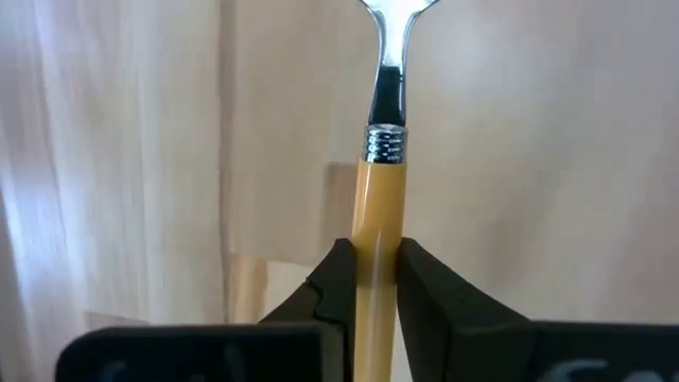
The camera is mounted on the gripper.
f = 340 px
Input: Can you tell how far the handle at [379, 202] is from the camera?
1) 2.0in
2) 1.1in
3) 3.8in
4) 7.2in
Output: 3
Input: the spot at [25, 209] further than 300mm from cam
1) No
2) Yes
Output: 1
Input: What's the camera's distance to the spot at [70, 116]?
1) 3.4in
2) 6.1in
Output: 2
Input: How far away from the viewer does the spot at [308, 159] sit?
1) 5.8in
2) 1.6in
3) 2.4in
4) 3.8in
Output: 1
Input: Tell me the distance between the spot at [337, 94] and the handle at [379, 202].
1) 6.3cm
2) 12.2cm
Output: 1
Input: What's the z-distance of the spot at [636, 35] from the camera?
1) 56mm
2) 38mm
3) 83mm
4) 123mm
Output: 4
